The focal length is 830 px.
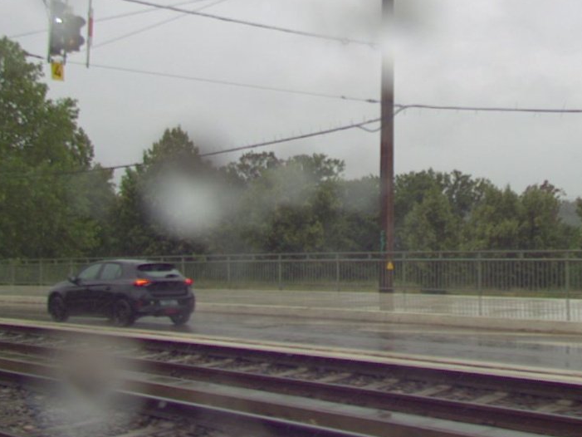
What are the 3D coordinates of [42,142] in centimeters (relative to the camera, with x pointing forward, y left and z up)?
(4907, 1446, 427)

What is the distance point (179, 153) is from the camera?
6544 cm

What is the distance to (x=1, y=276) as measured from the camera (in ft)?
148

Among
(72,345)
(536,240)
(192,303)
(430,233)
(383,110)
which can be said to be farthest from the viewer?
(536,240)

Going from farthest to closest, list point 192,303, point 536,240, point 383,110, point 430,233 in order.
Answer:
point 536,240 > point 430,233 > point 383,110 > point 192,303

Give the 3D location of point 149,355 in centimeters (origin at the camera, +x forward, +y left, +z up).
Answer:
(1208, 203, -193)

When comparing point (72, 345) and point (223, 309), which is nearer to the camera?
point (72, 345)

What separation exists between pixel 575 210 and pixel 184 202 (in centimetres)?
3075

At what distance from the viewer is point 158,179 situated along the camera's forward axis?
62938 millimetres

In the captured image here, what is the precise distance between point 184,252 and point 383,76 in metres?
40.5

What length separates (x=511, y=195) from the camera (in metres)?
65.5

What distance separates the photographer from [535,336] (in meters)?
16.5

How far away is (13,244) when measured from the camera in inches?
1860

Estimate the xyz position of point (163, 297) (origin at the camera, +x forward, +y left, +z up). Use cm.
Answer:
(1672, 255, -153)

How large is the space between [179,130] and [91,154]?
7.76 metres

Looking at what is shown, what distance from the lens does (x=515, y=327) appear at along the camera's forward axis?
1682 cm

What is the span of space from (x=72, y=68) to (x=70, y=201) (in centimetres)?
3490

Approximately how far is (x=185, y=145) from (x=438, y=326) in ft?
167

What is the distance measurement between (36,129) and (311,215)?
76.5ft

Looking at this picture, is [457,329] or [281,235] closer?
[457,329]

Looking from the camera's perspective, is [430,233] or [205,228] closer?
[430,233]

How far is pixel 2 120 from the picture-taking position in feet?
159

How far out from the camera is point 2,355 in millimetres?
11985
